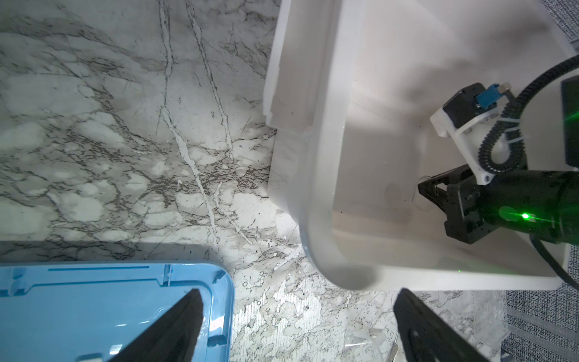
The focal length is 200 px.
Determine if the blue lid is positioned left of the end effector. True or false?
true
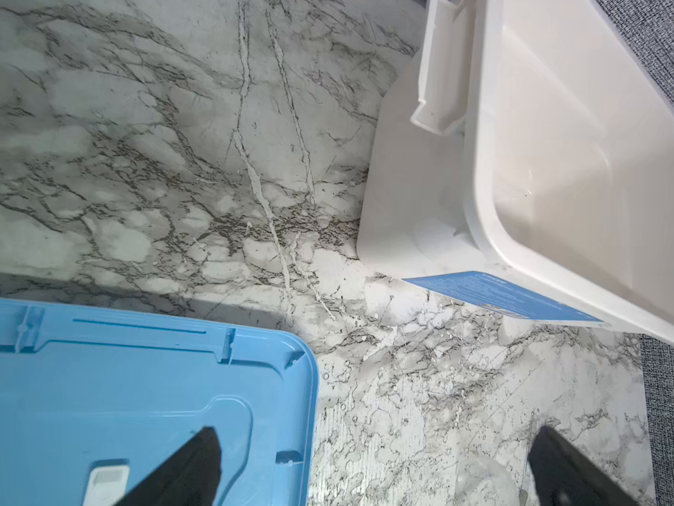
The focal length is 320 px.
Determine if the blue lid is positioned left of the end effector. True or false?
true
